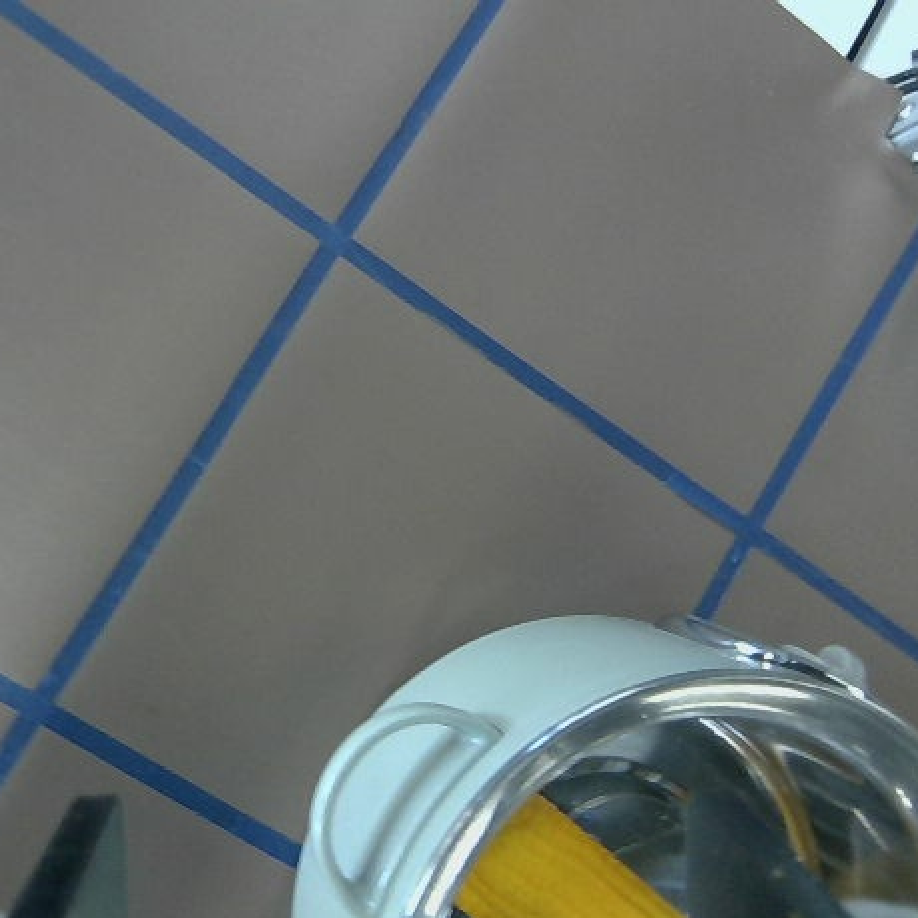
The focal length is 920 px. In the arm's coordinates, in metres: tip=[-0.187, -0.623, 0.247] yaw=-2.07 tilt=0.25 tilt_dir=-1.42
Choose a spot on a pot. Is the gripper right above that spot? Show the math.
Pot: pixel (613, 717)
Going straight down, the gripper lands at: (243, 643)
Error right in the picture ≈ 0.100 m
Error up in the picture ≈ -0.010 m
Picture right, in the arm's axes = (cos(yaw), sin(yaw)) = (cos(-2.07), sin(-2.07)) = (-0.479, -0.878)
Picture up, in the arm's axes = (-sin(yaw), cos(yaw)) = (0.878, -0.479)
Move = error right × picture right + error up × picture up = 0.100 × (-0.479, -0.878) + (-0.010) × (0.878, -0.479) = (-0.057, -0.083) m
New position = tip + move = (-0.187, -0.623) + (-0.057, -0.083) = (-0.244, -0.706) m
Length of the move = √((-0.057)² + (-0.083)²) = 0.101 m
Lined up (within 0.02 m)? 0.101 ≥ 0.02, so no
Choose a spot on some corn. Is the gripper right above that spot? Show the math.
Corn: pixel (547, 889)
Going straight down, the gripper lands at: (243, 643)
Error right in the picture ≈ 0.094 m
Error up in the picture ≈ -0.076 m
Picture right, in the arm's axes = (cos(yaw), sin(yaw)) = (cos(-2.07), sin(-2.07)) = (-0.479, -0.878)
Picture up, in the arm's axes = (-sin(yaw), cos(yaw)) = (0.878, -0.479)
Move = error right × picture right + error up × picture up = 0.094 × (-0.479, -0.878) + (-0.076) × (0.878, -0.479) = (-0.112, -0.046) m
New position = tip + move = (-0.187, -0.623) + (-0.112, -0.046) = (-0.299, -0.669) m
Length of the move = √((-0.112)² + (-0.046)²) = 0.121 m
Lined up (within 0.02 m)? 0.121 ≥ 0.02, so no
